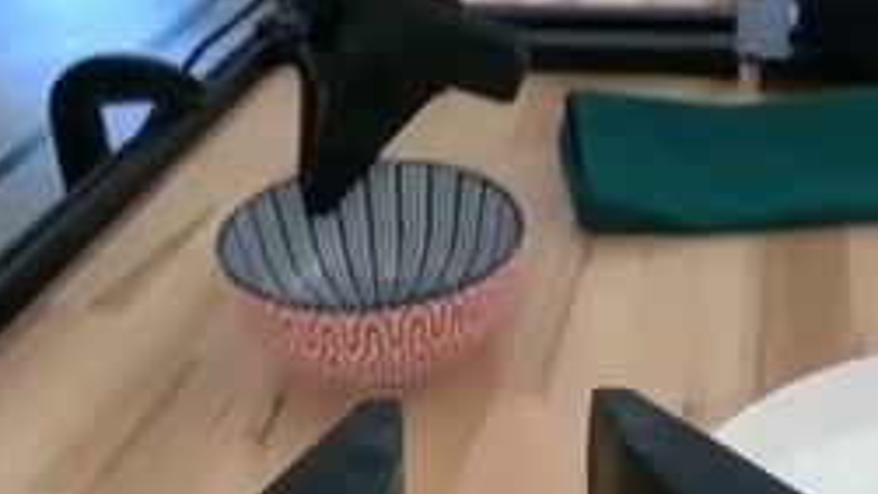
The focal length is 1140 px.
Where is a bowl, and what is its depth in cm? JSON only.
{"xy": [425, 306], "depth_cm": 41.4}
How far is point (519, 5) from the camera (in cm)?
78.7
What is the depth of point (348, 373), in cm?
42.9
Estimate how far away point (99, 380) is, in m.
0.470
